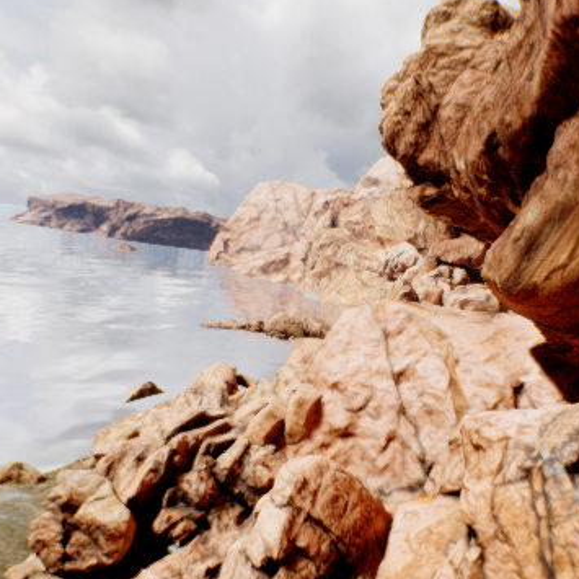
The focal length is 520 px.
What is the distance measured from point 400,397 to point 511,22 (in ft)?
168

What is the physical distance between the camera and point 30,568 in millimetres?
17642

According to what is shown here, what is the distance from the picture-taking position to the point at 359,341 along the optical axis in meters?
21.0

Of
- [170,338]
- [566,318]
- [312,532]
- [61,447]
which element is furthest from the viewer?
[170,338]

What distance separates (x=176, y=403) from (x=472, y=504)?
15.4 metres

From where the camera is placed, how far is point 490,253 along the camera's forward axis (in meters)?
14.5

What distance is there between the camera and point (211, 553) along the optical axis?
1829 cm

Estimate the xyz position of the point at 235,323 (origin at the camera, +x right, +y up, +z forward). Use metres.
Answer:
(-6.38, -4.47, 66.49)

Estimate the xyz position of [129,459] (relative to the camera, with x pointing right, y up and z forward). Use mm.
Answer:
(-6781, -7413, 23198)

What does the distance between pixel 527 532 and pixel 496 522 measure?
105cm

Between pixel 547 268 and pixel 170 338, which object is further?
pixel 170 338

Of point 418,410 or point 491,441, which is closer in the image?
point 491,441

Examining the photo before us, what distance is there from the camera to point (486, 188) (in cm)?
1674

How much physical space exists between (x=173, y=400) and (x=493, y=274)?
1881 cm

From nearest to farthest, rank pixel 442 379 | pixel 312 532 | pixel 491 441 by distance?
pixel 491 441 → pixel 312 532 → pixel 442 379

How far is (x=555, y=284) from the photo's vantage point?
12203 millimetres

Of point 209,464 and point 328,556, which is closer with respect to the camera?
point 328,556

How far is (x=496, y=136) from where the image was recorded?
15166 millimetres

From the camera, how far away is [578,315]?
42.0 ft

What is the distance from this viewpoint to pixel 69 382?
131 feet

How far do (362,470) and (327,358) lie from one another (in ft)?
15.3

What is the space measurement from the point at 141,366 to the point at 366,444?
99.3 feet

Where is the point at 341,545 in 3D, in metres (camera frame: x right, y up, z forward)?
(1.61, -7.59, 15.09)
